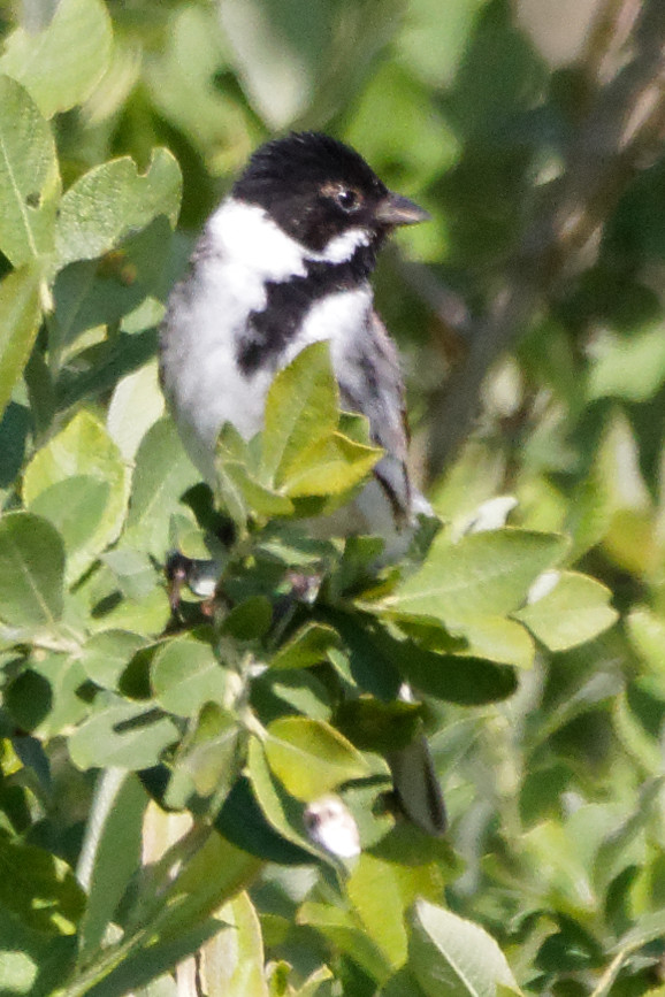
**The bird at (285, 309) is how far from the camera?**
0.420 m or so.

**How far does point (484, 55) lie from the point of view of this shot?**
Maybe 0.448 m.

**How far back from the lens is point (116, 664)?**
Approximately 0.291 m.

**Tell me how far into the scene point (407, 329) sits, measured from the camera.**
I'd say 0.514 m.

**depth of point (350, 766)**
0.278 m.

